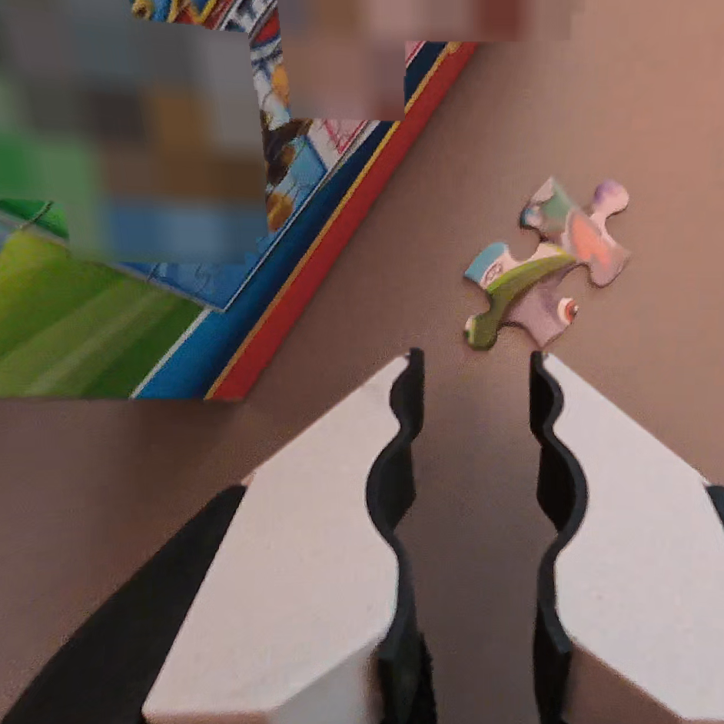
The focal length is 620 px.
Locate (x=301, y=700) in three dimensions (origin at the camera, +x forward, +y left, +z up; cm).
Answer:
(6.3, 0.5, -3.6)

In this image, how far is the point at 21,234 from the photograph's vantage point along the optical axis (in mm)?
111

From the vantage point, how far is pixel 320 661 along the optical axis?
0.220 ft

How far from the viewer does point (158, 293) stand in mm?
145

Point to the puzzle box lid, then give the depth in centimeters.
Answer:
(61, 310), 12.7 centimeters

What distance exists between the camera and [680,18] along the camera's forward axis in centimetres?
17.4

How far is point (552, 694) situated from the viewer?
0.224ft

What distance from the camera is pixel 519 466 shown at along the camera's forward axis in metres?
0.180

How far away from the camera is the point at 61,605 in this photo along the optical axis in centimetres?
22.9

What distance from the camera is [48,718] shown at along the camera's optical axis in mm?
67
